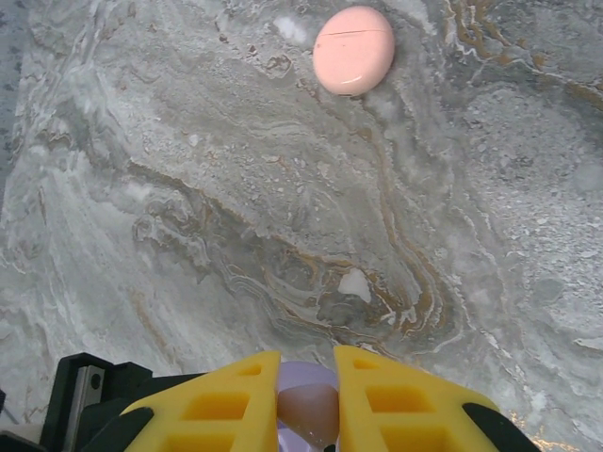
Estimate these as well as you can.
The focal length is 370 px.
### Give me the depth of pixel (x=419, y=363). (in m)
0.200 m.

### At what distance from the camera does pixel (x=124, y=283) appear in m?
0.344 m.

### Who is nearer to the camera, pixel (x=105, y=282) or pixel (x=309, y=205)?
Pixel (x=309, y=205).

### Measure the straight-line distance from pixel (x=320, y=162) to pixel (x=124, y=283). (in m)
0.229 m.

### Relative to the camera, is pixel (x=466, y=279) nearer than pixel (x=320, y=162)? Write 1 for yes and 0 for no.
1

